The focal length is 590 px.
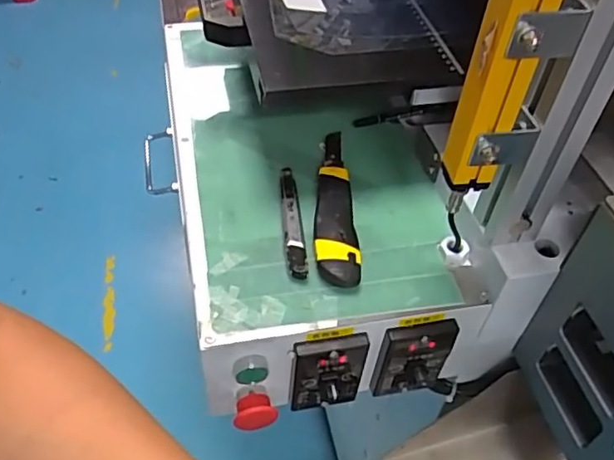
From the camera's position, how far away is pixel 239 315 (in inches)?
18.75

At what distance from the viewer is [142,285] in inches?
75.85

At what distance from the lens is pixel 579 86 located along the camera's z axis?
15.08 inches

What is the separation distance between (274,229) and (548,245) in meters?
0.24

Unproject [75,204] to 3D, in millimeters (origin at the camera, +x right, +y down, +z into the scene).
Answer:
(-778, -85, 1949)

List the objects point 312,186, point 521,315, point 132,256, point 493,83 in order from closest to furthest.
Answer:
point 493,83, point 521,315, point 312,186, point 132,256

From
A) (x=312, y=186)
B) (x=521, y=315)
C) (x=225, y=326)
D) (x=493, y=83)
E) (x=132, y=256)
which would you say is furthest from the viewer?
(x=132, y=256)

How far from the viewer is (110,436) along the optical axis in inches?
12.29

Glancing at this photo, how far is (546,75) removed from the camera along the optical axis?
1.273ft

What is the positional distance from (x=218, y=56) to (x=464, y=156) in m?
0.39

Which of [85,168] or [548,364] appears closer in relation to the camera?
[548,364]

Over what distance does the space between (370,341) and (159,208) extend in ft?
5.13

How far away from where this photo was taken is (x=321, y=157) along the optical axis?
616mm

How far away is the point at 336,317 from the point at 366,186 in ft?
0.56

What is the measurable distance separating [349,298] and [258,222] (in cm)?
11.3

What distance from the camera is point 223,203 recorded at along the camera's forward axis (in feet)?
1.85

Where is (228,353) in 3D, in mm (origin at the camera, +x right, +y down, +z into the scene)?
(-63, 98, 465)

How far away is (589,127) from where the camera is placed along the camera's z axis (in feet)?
1.34

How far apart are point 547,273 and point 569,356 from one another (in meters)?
0.07

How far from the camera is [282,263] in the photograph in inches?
20.13

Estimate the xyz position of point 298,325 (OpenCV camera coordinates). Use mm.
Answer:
(-7, 77, 475)

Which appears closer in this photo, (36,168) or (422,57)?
(422,57)
